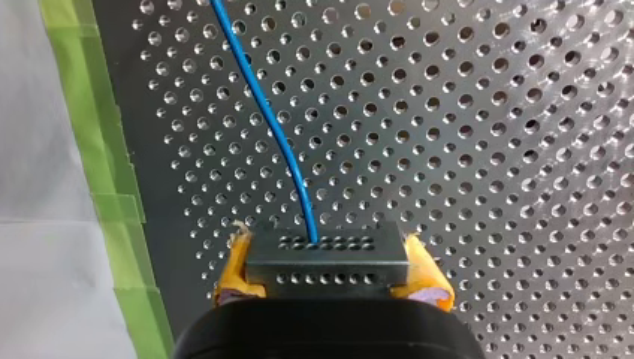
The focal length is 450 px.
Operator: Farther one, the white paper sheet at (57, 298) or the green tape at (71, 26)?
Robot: the white paper sheet
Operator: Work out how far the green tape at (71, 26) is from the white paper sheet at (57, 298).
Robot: 25.7 cm
